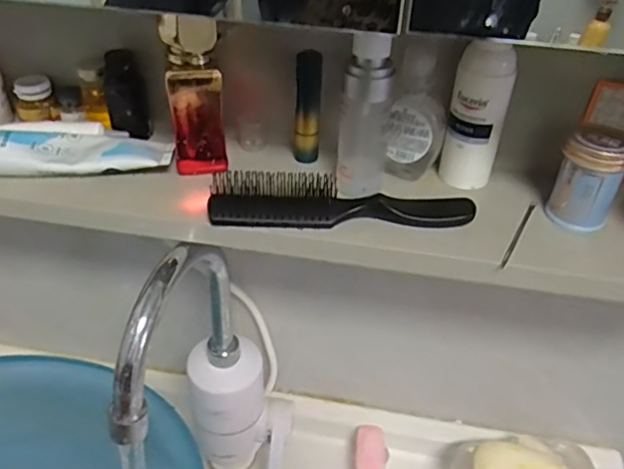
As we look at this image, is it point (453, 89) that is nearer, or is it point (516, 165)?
point (453, 89)

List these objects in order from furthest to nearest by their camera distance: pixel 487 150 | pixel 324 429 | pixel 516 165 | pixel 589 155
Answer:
1. pixel 324 429
2. pixel 516 165
3. pixel 487 150
4. pixel 589 155

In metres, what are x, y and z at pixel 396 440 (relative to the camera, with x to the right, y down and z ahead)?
(0.093, 0.228, 0.643)

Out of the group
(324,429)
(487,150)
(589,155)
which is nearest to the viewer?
(589,155)

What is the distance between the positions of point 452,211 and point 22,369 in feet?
1.106

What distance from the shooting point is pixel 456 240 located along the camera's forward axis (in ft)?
1.191

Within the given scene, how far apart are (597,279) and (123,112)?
13.62 inches

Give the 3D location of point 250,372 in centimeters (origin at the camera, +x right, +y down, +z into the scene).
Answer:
(-5.4, 12.2, 51.2)

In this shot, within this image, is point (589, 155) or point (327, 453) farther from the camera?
point (327, 453)

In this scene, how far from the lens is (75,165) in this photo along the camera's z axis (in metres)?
0.398

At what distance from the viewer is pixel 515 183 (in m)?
0.420

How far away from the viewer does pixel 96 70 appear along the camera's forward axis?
423 millimetres

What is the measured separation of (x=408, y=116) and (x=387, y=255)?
0.096m

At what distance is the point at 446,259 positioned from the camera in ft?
1.164

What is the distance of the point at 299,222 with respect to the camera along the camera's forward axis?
0.362 metres

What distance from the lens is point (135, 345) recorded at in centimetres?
34.2

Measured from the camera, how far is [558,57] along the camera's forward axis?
434 millimetres

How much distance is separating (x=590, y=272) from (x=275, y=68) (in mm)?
250

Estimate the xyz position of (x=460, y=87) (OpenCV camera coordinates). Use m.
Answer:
(0.095, -0.095, 0.374)

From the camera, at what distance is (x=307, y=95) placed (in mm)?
400

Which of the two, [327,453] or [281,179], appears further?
[327,453]

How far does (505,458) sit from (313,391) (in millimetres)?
211

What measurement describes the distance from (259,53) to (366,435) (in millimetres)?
400
